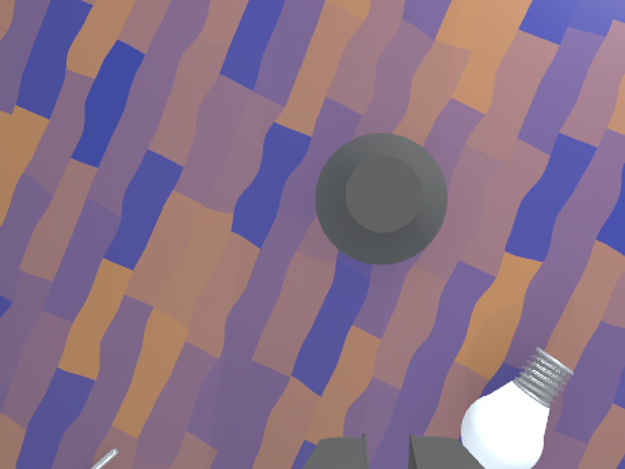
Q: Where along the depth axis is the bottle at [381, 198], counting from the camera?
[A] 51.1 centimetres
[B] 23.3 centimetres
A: B
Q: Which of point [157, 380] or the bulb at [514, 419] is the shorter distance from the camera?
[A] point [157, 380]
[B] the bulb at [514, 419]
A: B
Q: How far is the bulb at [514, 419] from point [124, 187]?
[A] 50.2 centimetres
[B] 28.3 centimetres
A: B
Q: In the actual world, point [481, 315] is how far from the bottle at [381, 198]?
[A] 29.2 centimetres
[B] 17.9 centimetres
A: B
